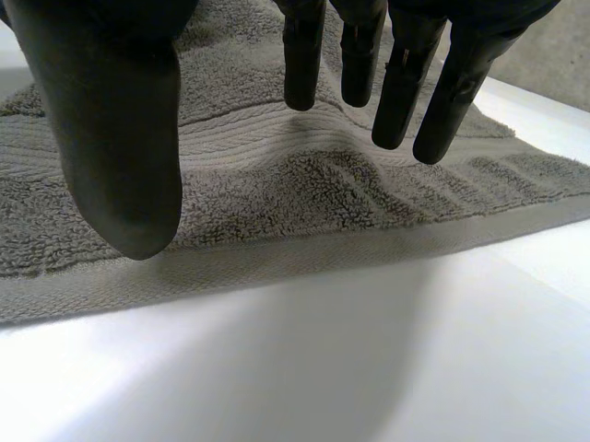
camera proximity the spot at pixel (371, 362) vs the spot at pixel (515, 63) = The spot at pixel (371, 362).
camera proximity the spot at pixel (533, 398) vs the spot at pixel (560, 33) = The spot at pixel (533, 398).
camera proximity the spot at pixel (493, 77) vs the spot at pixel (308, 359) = The spot at pixel (308, 359).
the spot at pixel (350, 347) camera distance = 0.169 m.
